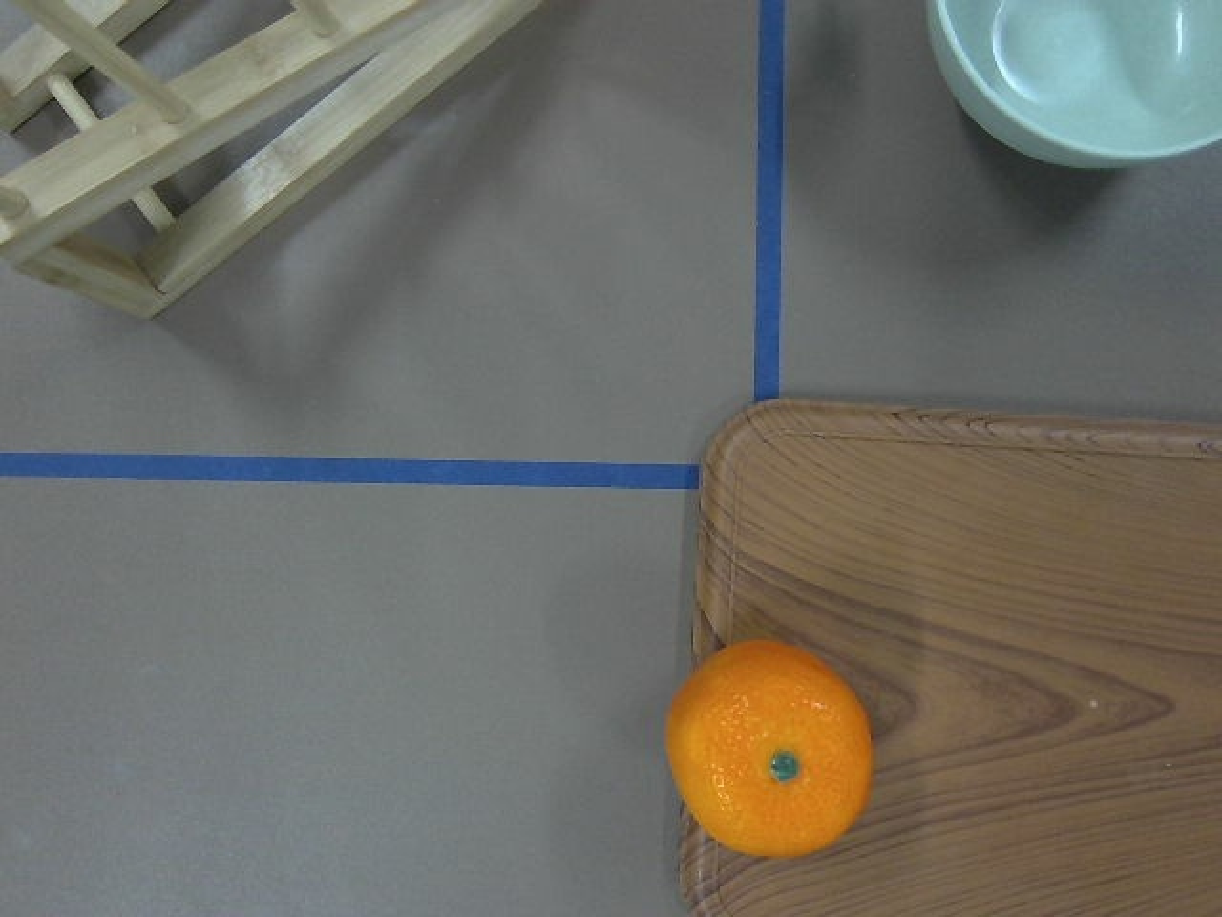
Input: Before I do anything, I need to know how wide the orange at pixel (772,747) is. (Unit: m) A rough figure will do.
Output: Around 0.07 meters, I'd say.
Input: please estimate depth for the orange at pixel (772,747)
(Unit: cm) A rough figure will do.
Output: It's about 29 centimeters away.
